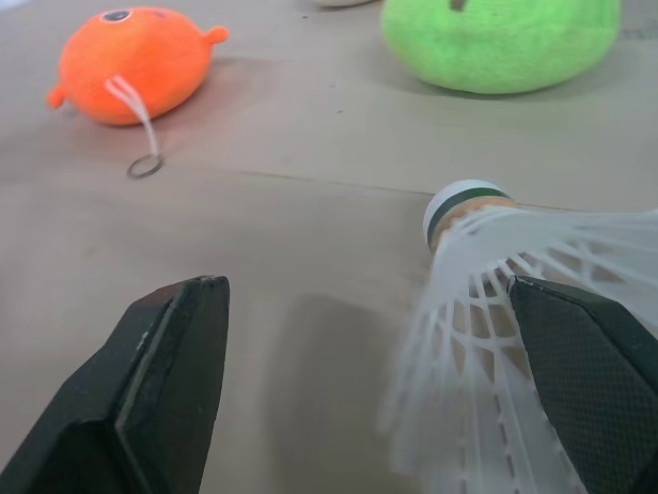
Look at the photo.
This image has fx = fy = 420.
| the spot at pixel x=522, y=77 depth value | 17.5 cm |
| depth gap the spot at pixel x=163, y=62 vs the spot at pixel x=285, y=460 | 11.7 cm |
| the spot at pixel x=486, y=66 distance to camera | 17.6 cm |
| the spot at pixel x=140, y=19 depth | 20.8 cm |
| the spot at pixel x=554, y=88 camera range | 19.9 cm |
| sensor-to-spot at pixel x=563, y=97 distance | 19.3 cm |
| measured distance the spot at pixel x=285, y=460 to the spot at pixel x=554, y=88 | 20.1 cm |
